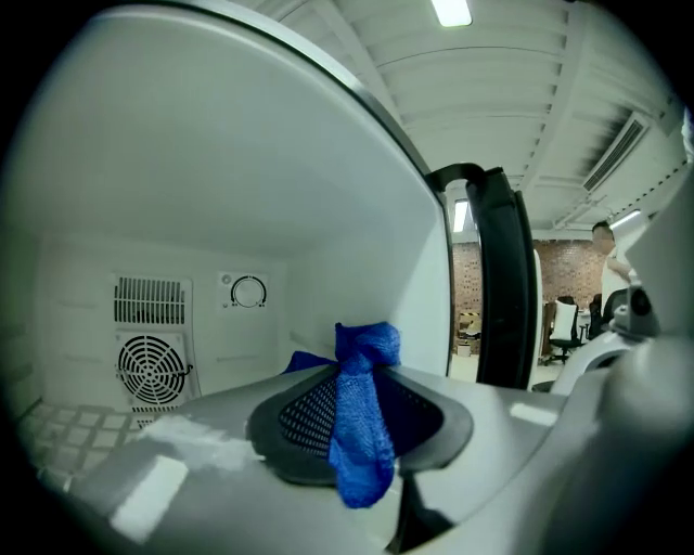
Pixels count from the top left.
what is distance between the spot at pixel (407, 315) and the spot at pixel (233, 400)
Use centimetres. 10.4 cm
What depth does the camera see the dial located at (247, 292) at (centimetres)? 18.9 cm
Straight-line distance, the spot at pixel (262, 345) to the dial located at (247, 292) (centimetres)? 7.4 cm
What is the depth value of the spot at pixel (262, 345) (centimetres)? 19.5 cm
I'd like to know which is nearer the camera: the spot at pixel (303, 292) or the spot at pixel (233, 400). The spot at pixel (233, 400)
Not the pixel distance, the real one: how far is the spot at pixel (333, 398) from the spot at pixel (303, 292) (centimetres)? 12.4 cm
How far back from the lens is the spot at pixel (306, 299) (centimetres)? 18.4 cm
